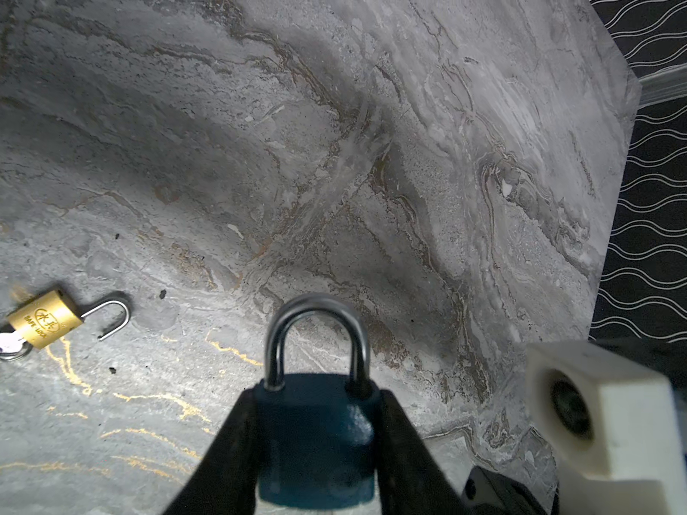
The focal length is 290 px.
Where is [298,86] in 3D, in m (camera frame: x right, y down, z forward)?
(-0.037, -0.129, 0.223)

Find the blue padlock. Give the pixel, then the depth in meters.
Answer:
(316, 446), 0.080 meters

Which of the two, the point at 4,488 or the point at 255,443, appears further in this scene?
the point at 4,488

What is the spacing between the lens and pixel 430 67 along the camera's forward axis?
292 millimetres

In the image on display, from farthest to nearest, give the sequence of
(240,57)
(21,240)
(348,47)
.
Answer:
(348,47) > (240,57) > (21,240)

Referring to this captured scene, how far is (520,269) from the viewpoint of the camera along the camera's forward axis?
0.40 metres

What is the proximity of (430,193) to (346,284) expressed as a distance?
0.13 meters

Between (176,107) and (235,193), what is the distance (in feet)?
0.21

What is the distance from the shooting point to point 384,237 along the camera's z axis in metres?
0.28

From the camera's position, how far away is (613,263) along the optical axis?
55.8 centimetres

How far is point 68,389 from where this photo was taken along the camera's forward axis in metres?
0.17

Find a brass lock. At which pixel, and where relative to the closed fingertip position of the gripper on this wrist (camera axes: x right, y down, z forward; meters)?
(43,319), offset (-0.160, -0.013, 0.053)

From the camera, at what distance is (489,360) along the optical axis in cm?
38.4

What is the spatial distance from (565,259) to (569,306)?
71mm

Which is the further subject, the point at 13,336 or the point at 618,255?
the point at 618,255

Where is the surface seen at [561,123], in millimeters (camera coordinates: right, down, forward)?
(305, -177, 424)

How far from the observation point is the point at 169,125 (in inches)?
7.07

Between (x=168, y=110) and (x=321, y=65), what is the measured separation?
0.12 metres

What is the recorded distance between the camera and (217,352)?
0.694 ft
